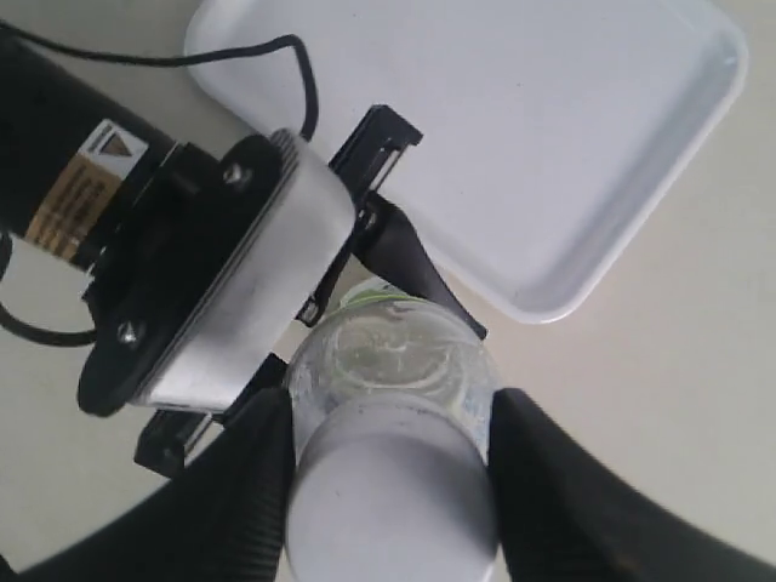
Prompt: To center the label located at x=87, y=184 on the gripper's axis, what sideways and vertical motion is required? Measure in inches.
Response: left: 3.5, then up: 1.3

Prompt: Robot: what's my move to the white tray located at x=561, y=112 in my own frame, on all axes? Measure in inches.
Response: right: 3.9, then up: 1.5, then forward: 9.6

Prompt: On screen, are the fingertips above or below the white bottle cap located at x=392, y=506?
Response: above

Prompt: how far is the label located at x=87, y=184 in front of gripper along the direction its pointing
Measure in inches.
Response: 3.1

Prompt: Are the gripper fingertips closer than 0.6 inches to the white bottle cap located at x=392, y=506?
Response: no

